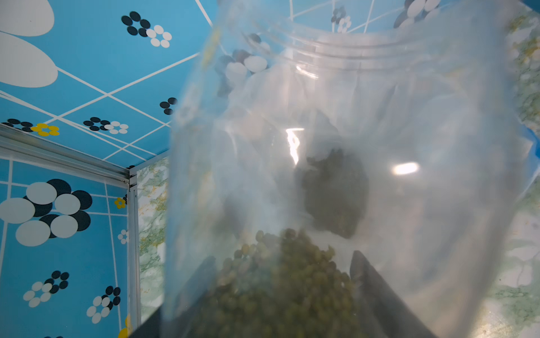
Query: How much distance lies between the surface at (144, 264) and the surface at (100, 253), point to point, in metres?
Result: 0.102
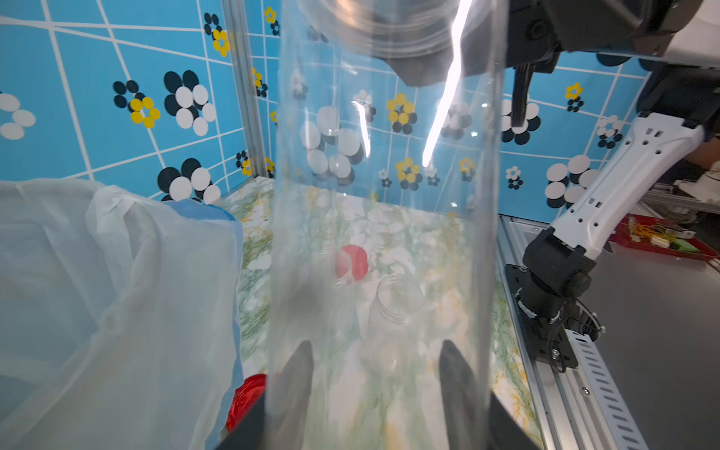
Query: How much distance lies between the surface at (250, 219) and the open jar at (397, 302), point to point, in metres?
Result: 0.590
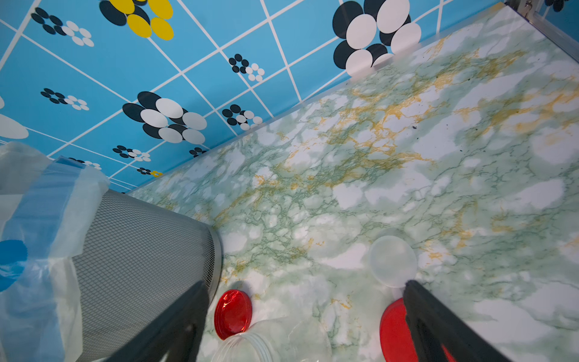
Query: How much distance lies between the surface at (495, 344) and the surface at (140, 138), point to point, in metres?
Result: 0.762
